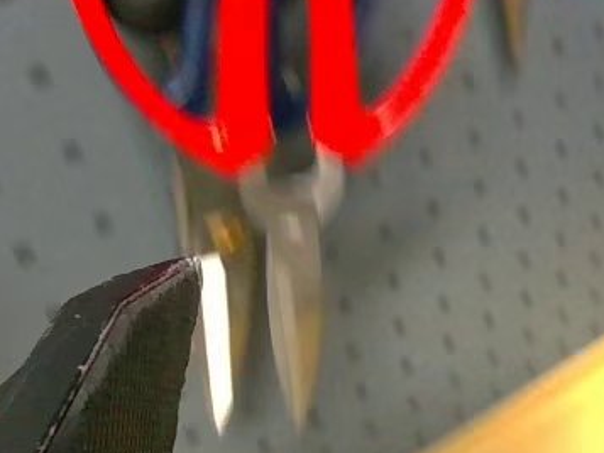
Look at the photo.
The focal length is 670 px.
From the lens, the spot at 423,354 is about 30.2 cm away.
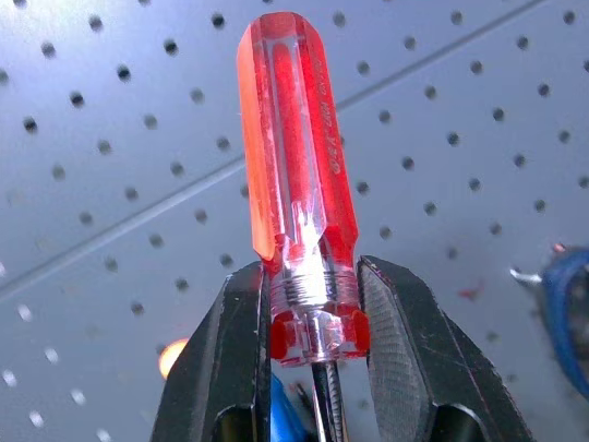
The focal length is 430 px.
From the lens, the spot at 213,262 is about 22.8 cm away.
